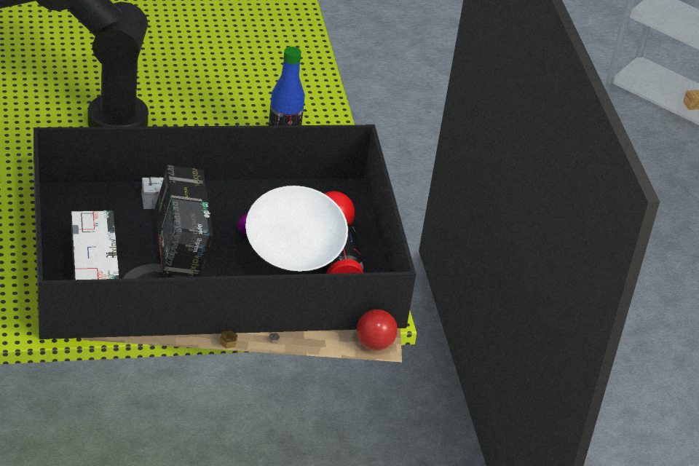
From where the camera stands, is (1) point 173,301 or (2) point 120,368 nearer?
(1) point 173,301

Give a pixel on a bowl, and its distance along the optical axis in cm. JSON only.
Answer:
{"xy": [296, 228], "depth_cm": 293.9}

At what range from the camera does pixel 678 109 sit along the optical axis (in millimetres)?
4805

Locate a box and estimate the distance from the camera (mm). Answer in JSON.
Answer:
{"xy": [183, 221], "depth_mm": 2831}

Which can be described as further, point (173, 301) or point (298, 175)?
point (298, 175)

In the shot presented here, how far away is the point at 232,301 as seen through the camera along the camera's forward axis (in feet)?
9.117

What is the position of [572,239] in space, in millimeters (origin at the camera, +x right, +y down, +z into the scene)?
(401, 12, 3122)

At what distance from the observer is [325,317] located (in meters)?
2.834

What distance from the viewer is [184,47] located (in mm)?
3429

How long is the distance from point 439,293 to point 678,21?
1205 mm

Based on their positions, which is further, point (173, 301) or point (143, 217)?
point (143, 217)

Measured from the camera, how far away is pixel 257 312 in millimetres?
2803

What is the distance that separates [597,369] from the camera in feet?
9.899

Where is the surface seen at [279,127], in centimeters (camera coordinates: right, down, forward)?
(-12.4, -18.7, 306.4)

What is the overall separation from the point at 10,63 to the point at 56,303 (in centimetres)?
76.7

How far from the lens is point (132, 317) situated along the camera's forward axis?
276.6cm

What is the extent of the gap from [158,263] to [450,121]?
1.164 m

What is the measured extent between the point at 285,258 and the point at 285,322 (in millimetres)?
127

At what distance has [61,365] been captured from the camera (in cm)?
380.9
